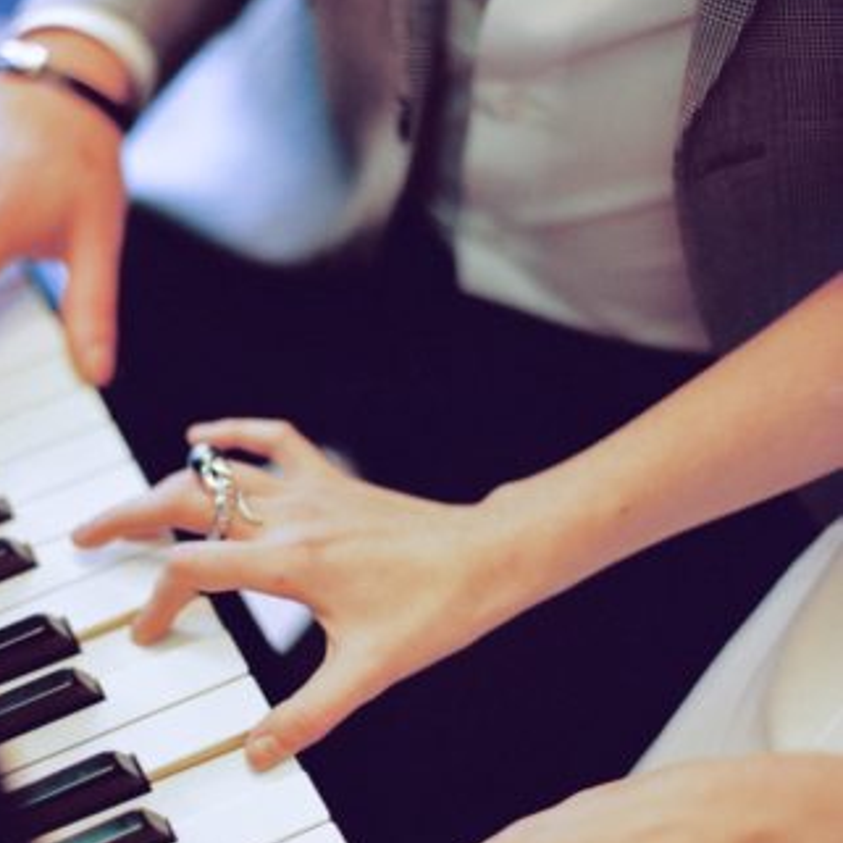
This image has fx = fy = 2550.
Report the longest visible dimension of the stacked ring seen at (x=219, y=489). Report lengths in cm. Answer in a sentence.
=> It's about 3.5 cm long.
